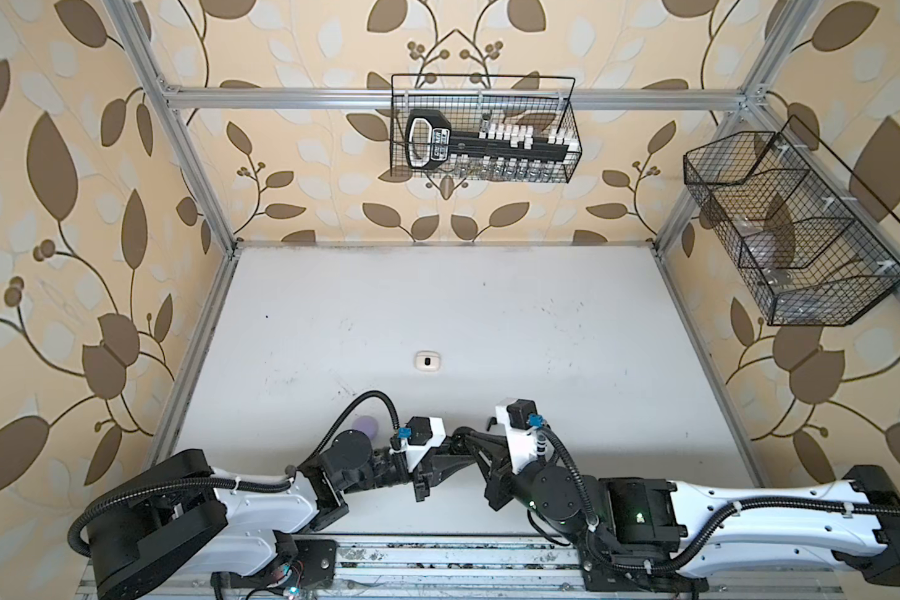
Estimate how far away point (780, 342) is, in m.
0.877
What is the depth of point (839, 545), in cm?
46.0
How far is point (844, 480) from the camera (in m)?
0.471
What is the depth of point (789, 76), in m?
0.851
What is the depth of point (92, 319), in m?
0.767
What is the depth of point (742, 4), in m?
0.808
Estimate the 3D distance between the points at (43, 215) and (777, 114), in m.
1.276
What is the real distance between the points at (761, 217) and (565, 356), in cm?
45.2
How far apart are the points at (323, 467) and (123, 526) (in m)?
0.228
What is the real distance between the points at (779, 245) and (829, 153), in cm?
16.0
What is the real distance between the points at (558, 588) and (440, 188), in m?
0.854
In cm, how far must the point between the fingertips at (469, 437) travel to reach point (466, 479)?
6.9
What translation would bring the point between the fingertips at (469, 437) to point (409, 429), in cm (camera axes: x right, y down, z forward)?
-9.0, -3.2, -6.9
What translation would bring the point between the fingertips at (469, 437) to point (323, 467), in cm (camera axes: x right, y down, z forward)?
-20.3, 1.3, -8.5
